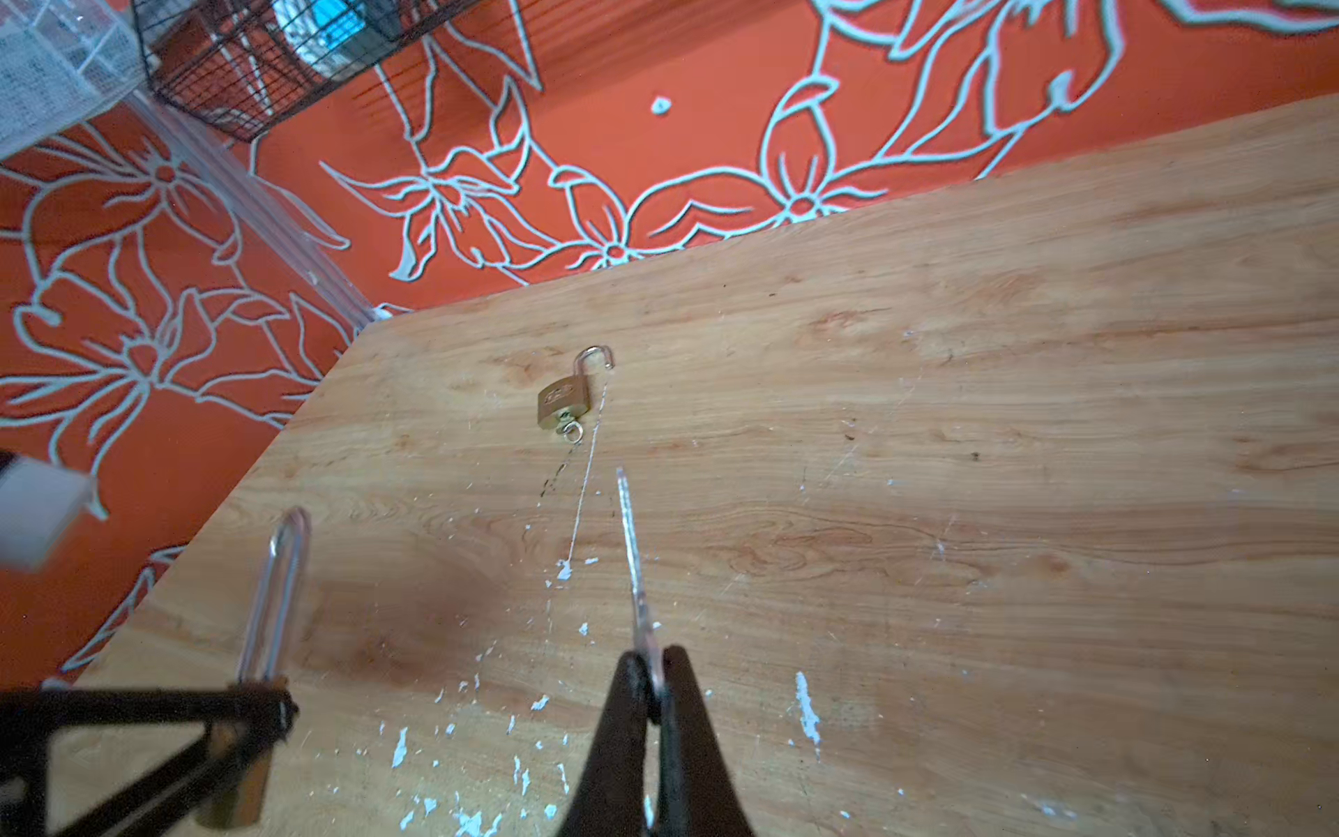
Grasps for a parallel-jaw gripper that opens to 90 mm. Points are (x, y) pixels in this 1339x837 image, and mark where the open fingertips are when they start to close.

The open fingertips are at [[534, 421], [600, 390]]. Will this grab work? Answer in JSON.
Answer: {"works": true}

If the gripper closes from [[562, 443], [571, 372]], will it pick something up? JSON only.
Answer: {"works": true}

